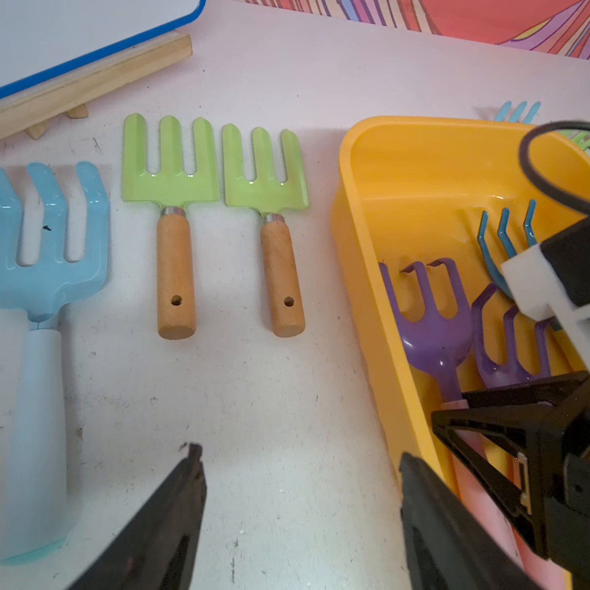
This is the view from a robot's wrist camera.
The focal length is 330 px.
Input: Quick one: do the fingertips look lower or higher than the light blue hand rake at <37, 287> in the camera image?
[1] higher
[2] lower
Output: [2]
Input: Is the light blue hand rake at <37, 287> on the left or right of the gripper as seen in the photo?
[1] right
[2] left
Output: [2]
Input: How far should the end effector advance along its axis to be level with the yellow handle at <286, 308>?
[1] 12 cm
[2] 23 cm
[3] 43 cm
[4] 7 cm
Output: [1]
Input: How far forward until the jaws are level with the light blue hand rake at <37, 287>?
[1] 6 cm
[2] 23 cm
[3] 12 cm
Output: [3]
